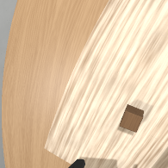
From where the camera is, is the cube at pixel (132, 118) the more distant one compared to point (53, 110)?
no
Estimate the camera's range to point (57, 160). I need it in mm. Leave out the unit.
370
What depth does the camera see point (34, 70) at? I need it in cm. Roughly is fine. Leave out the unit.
33
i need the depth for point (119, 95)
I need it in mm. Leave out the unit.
284
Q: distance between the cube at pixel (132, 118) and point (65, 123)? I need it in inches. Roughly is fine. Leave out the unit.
5
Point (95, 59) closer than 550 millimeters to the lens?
yes
